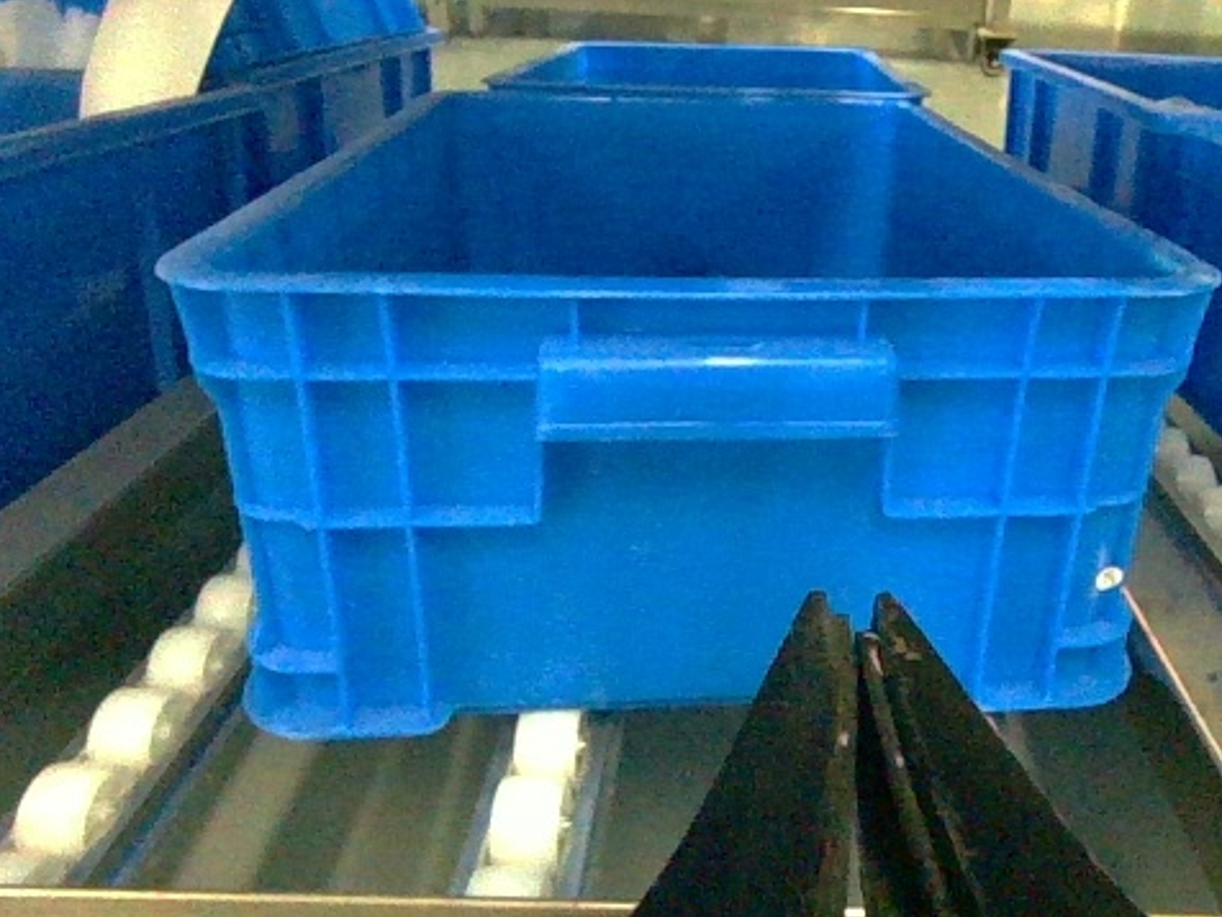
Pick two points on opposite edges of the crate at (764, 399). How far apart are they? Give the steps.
Actual size ~ 29.2 cm
Edges: (223, 423), (1177, 381)
Apparent size = sqrt((1177 - 223)**2 + (423 - 381)**2) = 955 px
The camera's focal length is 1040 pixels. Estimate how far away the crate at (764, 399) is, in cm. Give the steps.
Distance = focal length * actual size / apparent size = 1040 * 29.2 / 955 = 31.8 cm
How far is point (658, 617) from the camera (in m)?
0.34
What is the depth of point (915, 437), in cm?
32.2
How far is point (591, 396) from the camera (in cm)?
29.1
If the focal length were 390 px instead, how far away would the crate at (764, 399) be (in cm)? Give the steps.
Distance = focal length * actual size / apparent size = 390 * 29.2 / 955 = 11.9 cm
